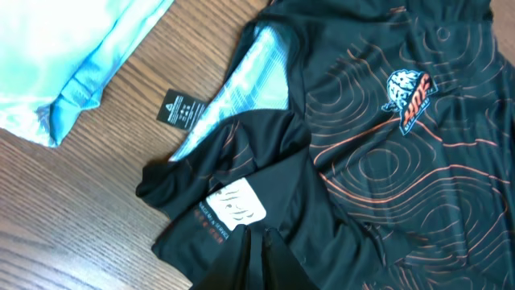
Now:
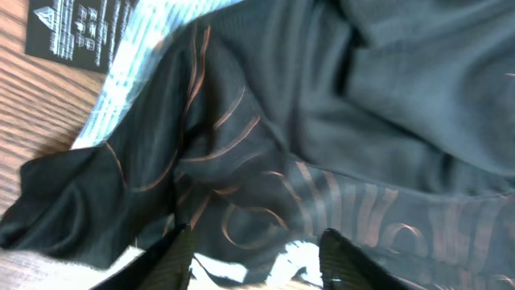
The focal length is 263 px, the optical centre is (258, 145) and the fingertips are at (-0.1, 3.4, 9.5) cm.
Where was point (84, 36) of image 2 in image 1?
[182, 115]
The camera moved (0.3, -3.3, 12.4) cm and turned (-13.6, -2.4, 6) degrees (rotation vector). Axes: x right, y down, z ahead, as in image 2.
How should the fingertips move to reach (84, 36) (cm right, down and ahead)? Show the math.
Match in image 1: (182, 115)
Lens distortion: small
Corrected for the turn = (182, 115) rotated by (13.6, 2.4, -6) degrees = (184, 58)
Disparity in x = 184 - 84 = 100 px
Pixels from centre = 184 - 258 = -74 px
Depth = (focal length * move right - pixels from centre * move ahead) / disparity = (263 * 0.3 - (-74) * 12.4) / 100 = (78.9 - (-917.6)) / 100 = 996.5 / 100 = 10.0 cm
Right of the camera = (x - centre x) * depth / focal length = (84 - 258) * 10.0 / 263 = -6.6 cm
Down from the camera = (y - centre y) * depth / focal length = (36 - 145) * 10.0 / 263 = -4.1 cm
From the fingertips = (right, down, depth) - fingertips = (-6.6, -4.1, 10.0) - (-0.1, 3.4, 9.5) = (-6.5, -7.5, 0.5) cm
If I closed now, would that point be between the fingertips? no
